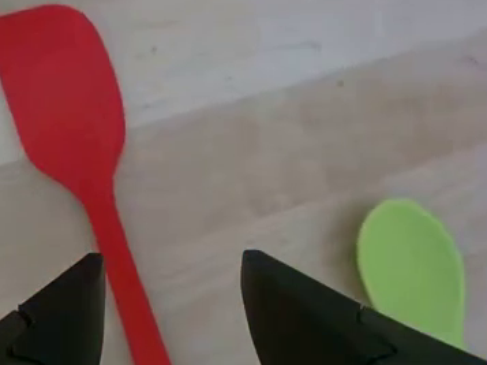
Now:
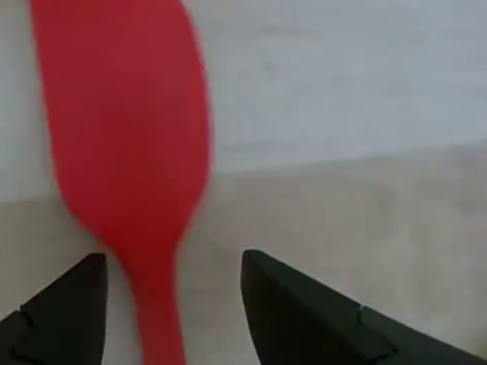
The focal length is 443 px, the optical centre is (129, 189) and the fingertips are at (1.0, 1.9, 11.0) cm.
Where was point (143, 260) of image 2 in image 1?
[90, 192]
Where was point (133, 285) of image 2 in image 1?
[86, 209]
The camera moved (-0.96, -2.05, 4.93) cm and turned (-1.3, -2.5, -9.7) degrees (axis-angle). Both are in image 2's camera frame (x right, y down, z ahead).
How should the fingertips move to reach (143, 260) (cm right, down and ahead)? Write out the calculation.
In image 1: (90, 192)
Lens distortion: small
Without the rotation = (90, 192) rotated by (1.3, 2.5, 9.7) degrees = (110, 177)
Parallax in y = 177 - 260 = -83 px
Pixels from centre = 177 - 189 = -12 px
Depth = (focal length * move down - pixels from centre * move ahead) / parallax = (443 * (-2.05) - (-12) * 4.93) / (-83) = (-908.15 - (-59.16)) / (-83) = -848.99 / (-83) = 10.2 cm
Right of the camera = (x - centre x) * depth / focal length = (143 - 129) * 10.2 / 443 = 0.3 cm
Down from the camera = (y - centre y) * depth / focal length = (260 - 189) * 10.2 / 443 = 1.6 cm
From the fingertips = (right, down, depth) - fingertips = (0.3, 1.6, 10.2) - (1.0, 1.9, 11.0) = (-0.7, -0.3, -0.8) cm
Would closing now pinch that exact spot? yes
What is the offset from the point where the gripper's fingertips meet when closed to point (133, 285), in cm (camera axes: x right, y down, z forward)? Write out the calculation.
In image 1: (86, 209)
Lens distortion: small
Without the rotation = (86, 209) rotated by (1.3, 2.5, 9.7) degrees = (103, 193)
Parallax in y = 193 - 285 = -92 px
Pixels from centre = 193 - 189 = 4 px
Depth = (focal length * move down - pixels from centre * move ahead) / parallax = (443 * (-2.05) - 4 * 4.93) / (-92) = (-908.15 - 19.72) / (-92) = -927.87 / (-92) = 10.1 cm
Right of the camera = (x - centre x) * depth / focal length = (133 - 129) * 10.1 / 443 = 0.1 cm
Down from the camera = (y - centre y) * depth / focal length = (285 - 189) * 10.1 / 443 = 2.2 cm
From the fingertips = (right, down, depth) - fingertips = (0.1, 2.2, 10.1) - (1.0, 1.9, 11.0) = (-0.9, 0.3, -0.9) cm
Would closing now pinch that exact spot? yes
